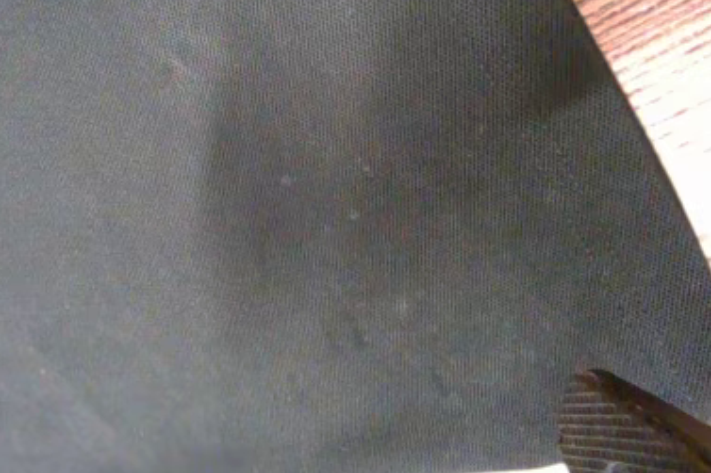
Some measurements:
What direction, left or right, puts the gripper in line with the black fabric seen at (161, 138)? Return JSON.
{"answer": "left"}

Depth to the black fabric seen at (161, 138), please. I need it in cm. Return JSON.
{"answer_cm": 16.1}

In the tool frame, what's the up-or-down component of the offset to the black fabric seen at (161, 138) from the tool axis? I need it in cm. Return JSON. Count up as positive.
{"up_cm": 1.3}

